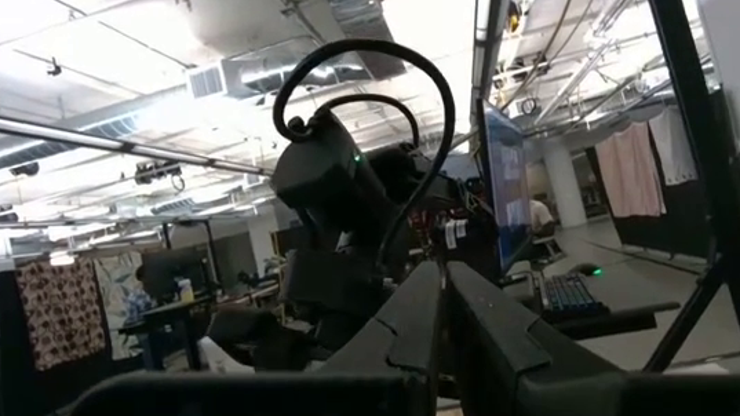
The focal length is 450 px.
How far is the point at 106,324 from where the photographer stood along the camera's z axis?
5.301 meters

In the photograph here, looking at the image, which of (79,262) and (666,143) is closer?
(666,143)

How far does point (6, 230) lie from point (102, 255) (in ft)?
2.927

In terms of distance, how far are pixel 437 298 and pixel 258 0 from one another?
3686 mm

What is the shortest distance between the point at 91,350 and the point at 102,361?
180mm

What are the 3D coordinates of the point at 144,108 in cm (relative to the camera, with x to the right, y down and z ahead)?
(-199.6, -88.9, 408.7)

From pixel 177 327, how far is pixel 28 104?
7.444ft

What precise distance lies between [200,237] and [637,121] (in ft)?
17.746

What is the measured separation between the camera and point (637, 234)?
544.1 centimetres

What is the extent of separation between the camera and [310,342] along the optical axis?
0.307 metres

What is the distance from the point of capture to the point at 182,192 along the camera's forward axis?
5569mm

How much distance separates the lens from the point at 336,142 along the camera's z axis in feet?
0.993

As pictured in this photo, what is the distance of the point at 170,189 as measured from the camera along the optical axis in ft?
18.156

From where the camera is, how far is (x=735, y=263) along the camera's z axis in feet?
2.083

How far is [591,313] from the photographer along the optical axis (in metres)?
1.080

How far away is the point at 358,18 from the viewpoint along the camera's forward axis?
3301 mm

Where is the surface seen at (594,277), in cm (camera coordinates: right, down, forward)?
(76.5, 23.7, 146.4)

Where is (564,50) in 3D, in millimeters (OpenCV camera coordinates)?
(2240, -1818, 4948)

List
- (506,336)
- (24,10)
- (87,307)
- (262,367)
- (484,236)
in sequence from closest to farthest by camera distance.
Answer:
(506,336)
(262,367)
(484,236)
(24,10)
(87,307)

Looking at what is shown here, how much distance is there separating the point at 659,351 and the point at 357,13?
3.101m

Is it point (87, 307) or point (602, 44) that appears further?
point (87, 307)

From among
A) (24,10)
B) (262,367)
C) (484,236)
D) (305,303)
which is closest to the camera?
(305,303)

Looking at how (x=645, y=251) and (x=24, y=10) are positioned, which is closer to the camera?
(x=24, y=10)
